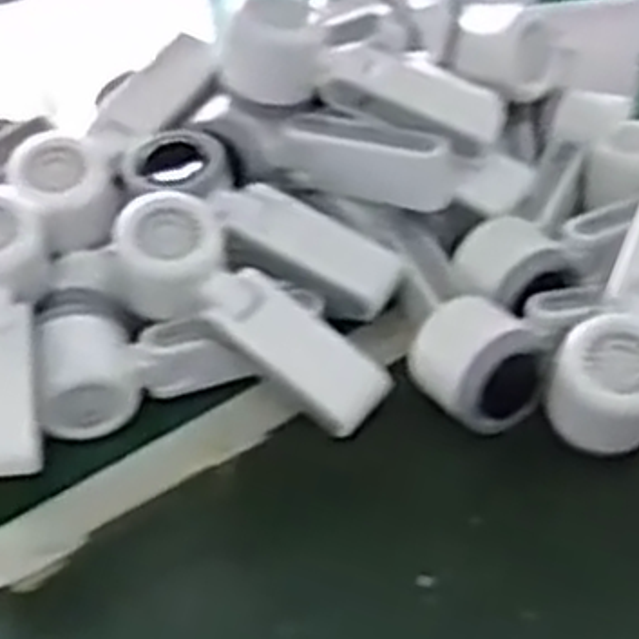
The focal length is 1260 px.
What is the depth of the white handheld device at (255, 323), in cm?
68.7
